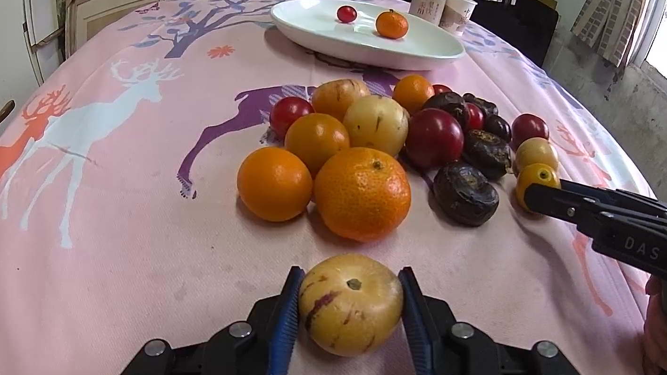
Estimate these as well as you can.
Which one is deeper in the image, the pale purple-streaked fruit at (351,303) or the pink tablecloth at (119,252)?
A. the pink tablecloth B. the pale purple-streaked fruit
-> A
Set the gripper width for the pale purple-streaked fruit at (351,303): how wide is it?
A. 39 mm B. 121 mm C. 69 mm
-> A
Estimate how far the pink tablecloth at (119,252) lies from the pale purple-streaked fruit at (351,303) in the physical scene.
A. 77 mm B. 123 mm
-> B
